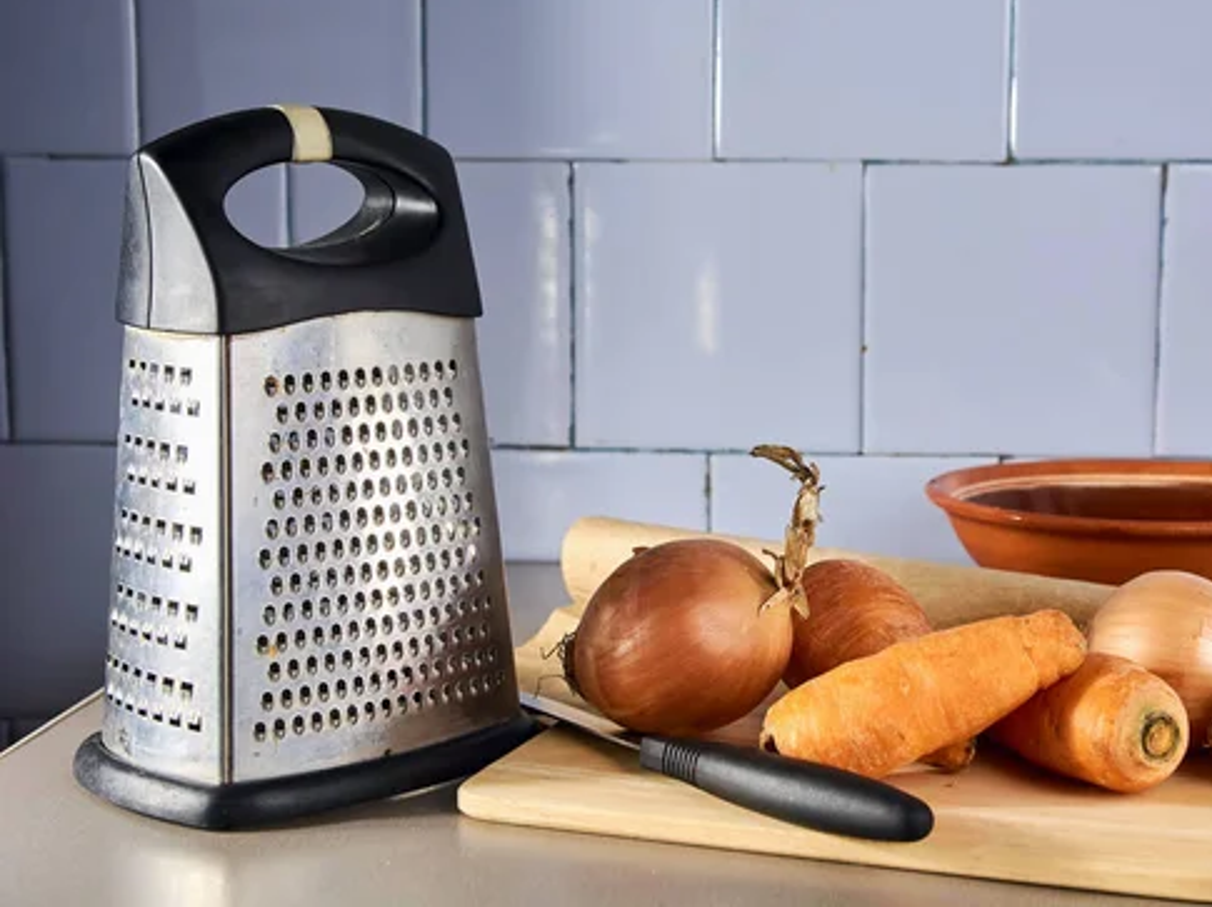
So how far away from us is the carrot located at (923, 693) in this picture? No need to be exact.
I'd say 77 centimeters.
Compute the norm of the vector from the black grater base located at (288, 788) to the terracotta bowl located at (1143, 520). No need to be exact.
Somewhere around 39 centimeters.
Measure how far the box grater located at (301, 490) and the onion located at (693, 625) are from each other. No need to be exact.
The distance is about 13 centimeters.
